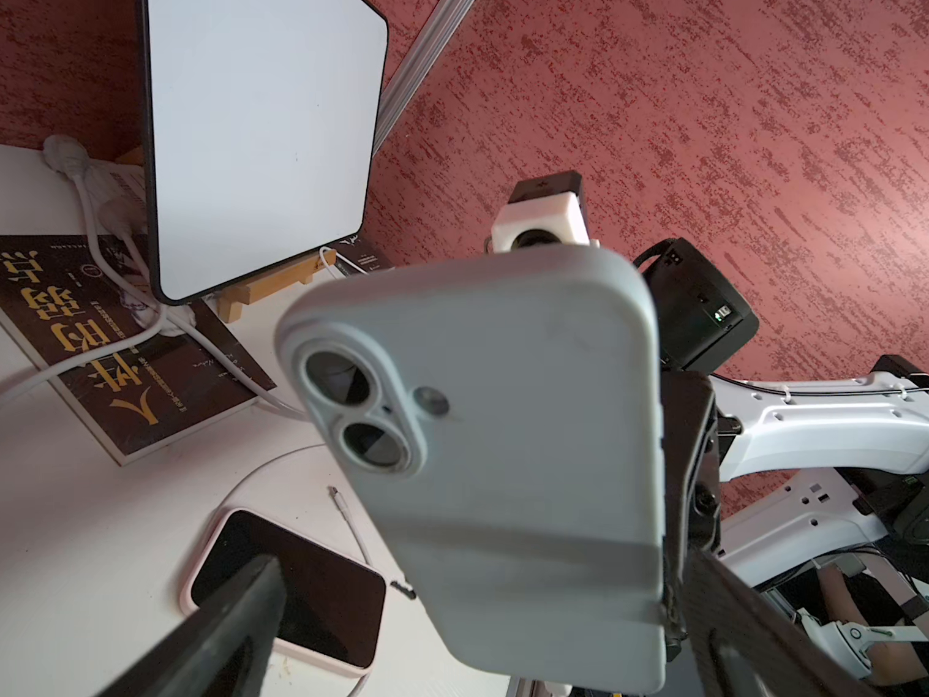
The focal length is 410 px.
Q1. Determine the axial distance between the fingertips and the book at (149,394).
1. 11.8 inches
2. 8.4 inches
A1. 2. 8.4 inches

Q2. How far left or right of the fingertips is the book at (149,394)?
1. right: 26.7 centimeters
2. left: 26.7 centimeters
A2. 2. left: 26.7 centimeters

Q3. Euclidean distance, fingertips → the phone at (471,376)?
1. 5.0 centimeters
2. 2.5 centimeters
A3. 1. 5.0 centimeters

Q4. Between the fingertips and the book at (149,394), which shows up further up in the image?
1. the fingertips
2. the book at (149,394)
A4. 2. the book at (149,394)

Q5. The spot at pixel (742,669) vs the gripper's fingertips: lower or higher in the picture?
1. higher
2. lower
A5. 2. lower

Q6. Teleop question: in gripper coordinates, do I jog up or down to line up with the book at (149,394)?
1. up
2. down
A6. 2. down

